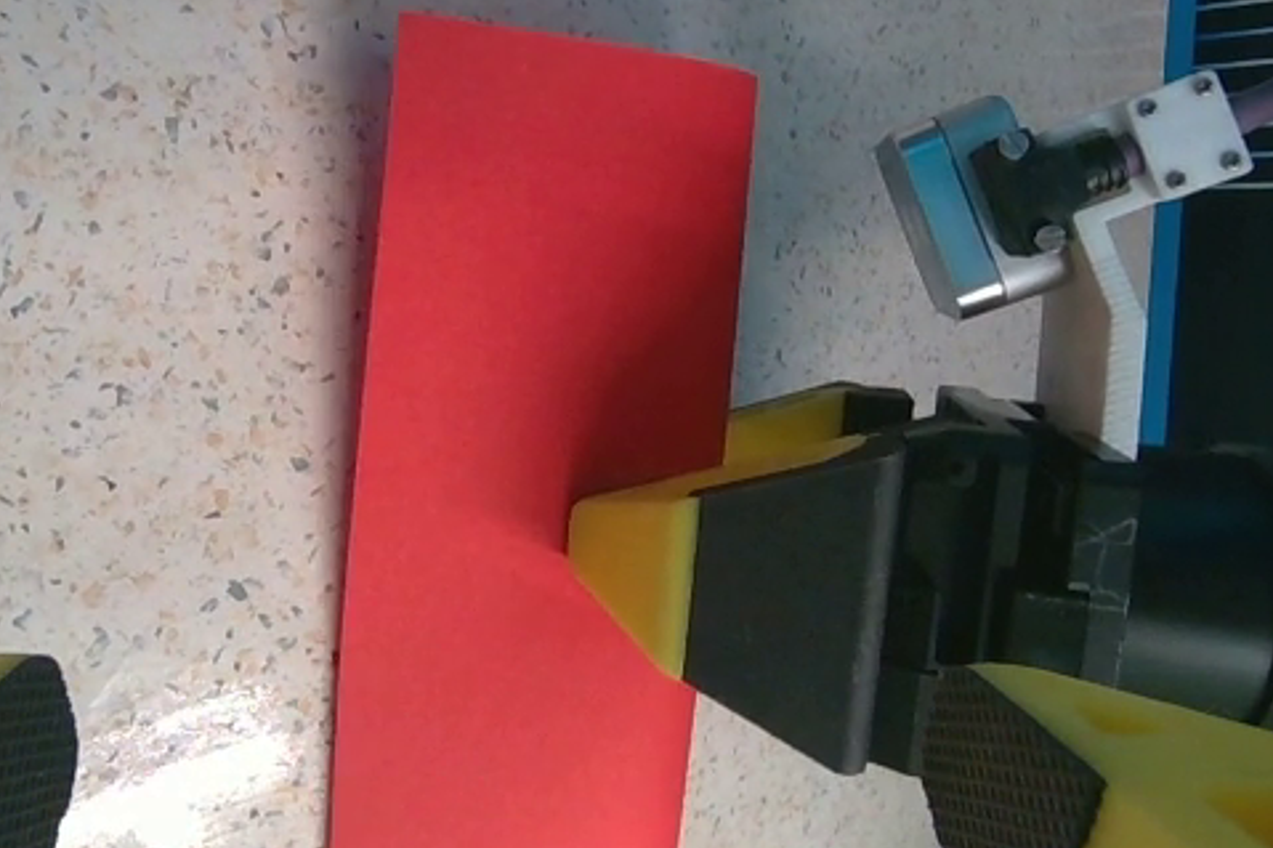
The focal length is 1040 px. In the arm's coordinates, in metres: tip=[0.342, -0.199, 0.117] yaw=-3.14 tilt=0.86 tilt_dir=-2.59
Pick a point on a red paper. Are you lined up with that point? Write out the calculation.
Red paper: pixel (564, 176)
Where the gripper would land, going straight down: (43, 505)
Offset right in the picture ≈ 0.102 m
Offset up in the picture ≈ 0.058 m
Picture right, in the arm's axes = (cos(yaw), sin(yaw)) = (cos(-3.14), sin(-3.14)) = (-1.000, -0.002)
Picture up, in the arm's axes = (-sin(yaw), cos(yaw)) = (0.002, -1.000)
Move = offset right * picture right + offset up * picture up = 0.102 * (-1.000, -0.002) + 0.058 * (0.002, -1.000) = (-0.102, -0.058) m
Goal = tip + move = (0.342, -0.199) + (-0.102, -0.058) = (0.240, -0.257) m
Length of the move = sqrt((-0.102)^2 + (-0.058)^2) = 0.117 m
Lined up (within 0.02 m)? 0.117 >= 0.02, so no
